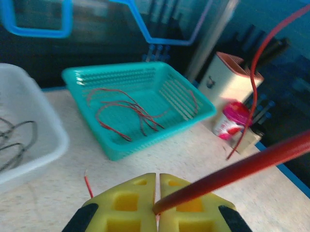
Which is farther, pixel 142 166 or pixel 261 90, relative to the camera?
pixel 261 90

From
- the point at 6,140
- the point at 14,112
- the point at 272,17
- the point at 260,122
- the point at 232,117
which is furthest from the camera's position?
the point at 260,122

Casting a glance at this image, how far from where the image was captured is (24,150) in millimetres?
375

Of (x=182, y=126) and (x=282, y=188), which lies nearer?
(x=182, y=126)

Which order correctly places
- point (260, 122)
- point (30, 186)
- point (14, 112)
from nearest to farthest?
point (30, 186) < point (14, 112) < point (260, 122)

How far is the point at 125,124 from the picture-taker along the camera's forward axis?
0.52 metres

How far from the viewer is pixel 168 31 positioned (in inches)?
25.59

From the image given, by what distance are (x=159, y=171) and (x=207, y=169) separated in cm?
14.3

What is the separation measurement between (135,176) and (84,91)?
25.8 cm

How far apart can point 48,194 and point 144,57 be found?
51.2cm

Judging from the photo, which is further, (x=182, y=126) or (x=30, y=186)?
(x=182, y=126)

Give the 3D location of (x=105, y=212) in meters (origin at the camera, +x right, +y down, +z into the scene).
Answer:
(-0.016, 0.031, 0.059)

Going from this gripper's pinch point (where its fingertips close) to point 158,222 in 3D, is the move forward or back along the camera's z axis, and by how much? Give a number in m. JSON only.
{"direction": "back", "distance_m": 0.037}

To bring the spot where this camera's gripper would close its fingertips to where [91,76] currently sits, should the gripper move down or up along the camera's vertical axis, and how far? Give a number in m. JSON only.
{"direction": "up", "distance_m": 0.136}

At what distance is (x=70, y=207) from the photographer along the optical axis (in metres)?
0.34

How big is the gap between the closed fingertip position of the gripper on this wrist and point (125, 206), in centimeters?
2.4

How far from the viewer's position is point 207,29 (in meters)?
0.75

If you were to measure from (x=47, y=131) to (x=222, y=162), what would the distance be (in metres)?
0.46

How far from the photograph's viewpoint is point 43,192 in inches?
13.43

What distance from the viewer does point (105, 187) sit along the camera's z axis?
385 mm

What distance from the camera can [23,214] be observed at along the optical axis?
309mm

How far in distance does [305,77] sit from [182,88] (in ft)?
1.21

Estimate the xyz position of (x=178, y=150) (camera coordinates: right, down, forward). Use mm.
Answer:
(64, 97, 524)

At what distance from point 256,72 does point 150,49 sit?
1.173 feet

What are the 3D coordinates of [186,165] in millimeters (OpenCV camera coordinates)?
(84, 130, 497)

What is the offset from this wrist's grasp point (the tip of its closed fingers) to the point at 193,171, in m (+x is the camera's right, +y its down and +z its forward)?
(0.099, 0.111, 0.397)

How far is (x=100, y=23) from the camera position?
1.649 feet
